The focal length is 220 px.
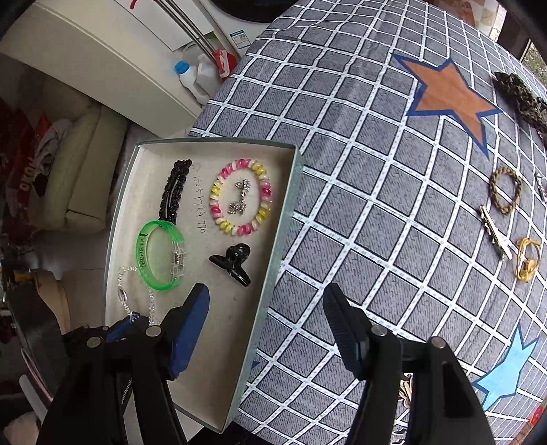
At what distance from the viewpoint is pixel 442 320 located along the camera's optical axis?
0.141 m

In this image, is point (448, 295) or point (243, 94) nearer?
point (448, 295)

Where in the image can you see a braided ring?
[506,196]

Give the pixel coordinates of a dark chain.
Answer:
(520,92)

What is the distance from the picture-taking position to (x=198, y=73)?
0.772 m

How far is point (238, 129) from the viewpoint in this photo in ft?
0.769

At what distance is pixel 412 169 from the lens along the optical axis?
170 mm

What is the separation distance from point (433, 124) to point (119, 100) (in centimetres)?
106.1

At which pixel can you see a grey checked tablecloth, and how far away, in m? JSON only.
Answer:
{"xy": [378, 203], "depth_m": 0.176}

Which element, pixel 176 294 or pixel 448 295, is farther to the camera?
pixel 176 294

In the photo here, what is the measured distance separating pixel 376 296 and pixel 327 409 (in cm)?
12.9

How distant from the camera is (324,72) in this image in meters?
0.212

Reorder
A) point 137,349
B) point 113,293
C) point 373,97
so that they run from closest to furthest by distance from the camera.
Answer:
point 137,349
point 373,97
point 113,293

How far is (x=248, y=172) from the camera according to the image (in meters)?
0.210

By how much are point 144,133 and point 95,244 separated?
2.730 ft

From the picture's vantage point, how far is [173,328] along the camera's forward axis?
0.245ft

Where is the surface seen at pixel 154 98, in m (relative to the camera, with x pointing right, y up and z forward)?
(-0.508, 0.550, 0.742)

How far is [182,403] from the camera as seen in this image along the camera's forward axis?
17.9 cm

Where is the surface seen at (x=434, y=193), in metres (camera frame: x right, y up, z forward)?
(0.148, 0.028, 0.160)

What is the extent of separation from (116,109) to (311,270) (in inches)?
42.17

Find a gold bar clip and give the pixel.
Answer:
(494, 231)
